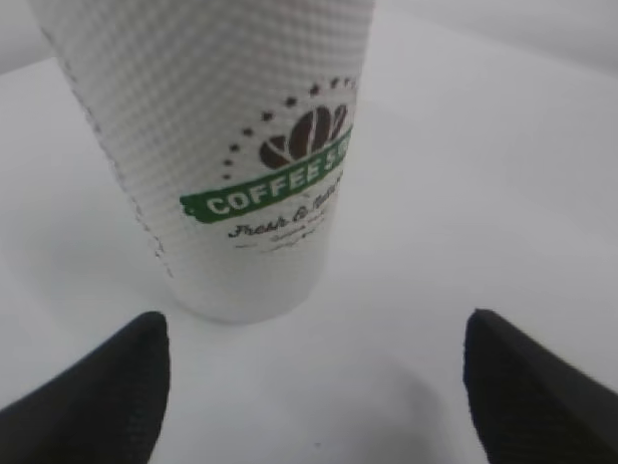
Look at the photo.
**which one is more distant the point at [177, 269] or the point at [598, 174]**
The point at [598, 174] is further away.

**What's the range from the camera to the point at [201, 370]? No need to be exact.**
15 cm or so.

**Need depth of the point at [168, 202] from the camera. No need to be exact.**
Somewhere near 12 cm.

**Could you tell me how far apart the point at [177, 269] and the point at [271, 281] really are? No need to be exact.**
About 3 cm.

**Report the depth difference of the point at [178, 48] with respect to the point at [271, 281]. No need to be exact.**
That's about -6 cm.

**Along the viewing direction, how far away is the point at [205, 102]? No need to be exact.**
The depth is 9 cm.

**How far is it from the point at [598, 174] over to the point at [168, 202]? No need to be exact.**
The distance is about 19 cm.

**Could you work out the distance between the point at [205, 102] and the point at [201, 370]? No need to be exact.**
The distance is about 9 cm.

